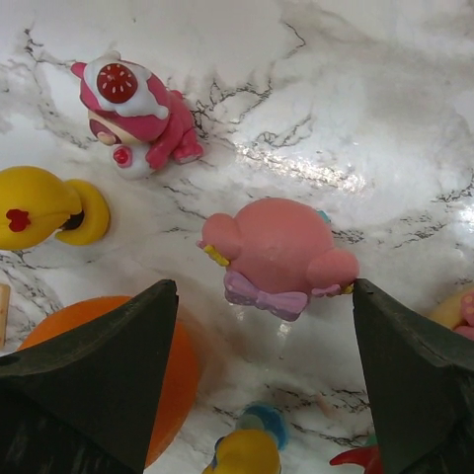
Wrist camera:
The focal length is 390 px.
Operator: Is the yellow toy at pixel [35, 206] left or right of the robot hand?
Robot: Left
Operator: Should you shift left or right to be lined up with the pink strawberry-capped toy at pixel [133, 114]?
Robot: Left
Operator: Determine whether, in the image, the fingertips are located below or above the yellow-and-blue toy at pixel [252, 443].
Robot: Above
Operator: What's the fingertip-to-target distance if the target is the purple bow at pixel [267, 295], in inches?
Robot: Around 0.6 in
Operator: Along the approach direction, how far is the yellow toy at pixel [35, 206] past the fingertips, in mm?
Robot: Around 33 mm
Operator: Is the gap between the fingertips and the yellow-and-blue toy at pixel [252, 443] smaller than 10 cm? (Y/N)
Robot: Y
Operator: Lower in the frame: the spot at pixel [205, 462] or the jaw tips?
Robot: The spot at pixel [205, 462]
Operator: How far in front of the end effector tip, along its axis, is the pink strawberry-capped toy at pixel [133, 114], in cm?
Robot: Around 4.9 cm
